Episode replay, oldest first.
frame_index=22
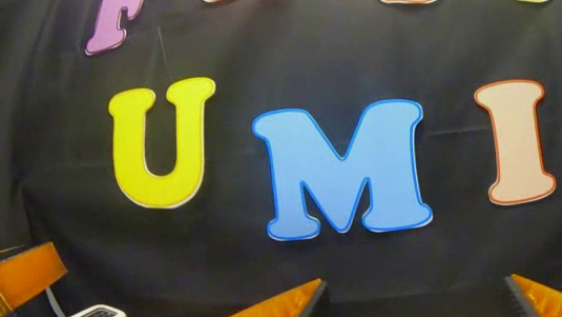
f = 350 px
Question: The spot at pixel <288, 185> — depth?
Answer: About 71.8 centimetres.

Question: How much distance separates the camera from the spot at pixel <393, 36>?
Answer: About 67.4 centimetres.

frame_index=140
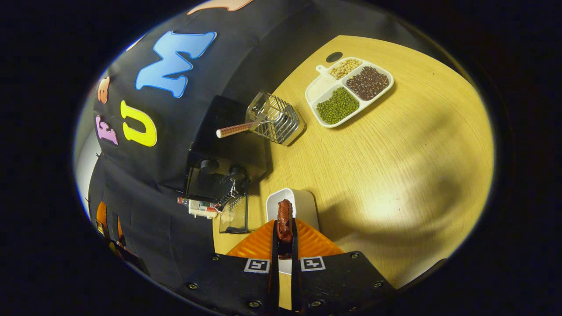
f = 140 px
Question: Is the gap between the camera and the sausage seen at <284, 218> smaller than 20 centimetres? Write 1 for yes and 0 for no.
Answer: 1

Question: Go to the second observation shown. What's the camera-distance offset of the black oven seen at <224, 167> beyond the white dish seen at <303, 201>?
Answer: About 9.7 centimetres.

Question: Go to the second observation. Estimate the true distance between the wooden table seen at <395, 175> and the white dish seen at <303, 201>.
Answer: About 12.5 centimetres.

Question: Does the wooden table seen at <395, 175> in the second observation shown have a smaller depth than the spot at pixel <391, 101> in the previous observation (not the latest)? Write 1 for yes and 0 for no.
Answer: 1

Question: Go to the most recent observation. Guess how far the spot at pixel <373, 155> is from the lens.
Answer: About 14.9 centimetres.

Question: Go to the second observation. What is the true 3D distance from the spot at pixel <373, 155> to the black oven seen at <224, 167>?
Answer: About 26.9 centimetres.

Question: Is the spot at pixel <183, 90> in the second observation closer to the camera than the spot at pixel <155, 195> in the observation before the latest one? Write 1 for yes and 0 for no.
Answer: 1

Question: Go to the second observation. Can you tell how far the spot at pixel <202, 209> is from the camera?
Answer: About 55.2 centimetres.

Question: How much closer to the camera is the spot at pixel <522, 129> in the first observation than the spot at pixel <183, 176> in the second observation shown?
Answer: 22.3 centimetres.

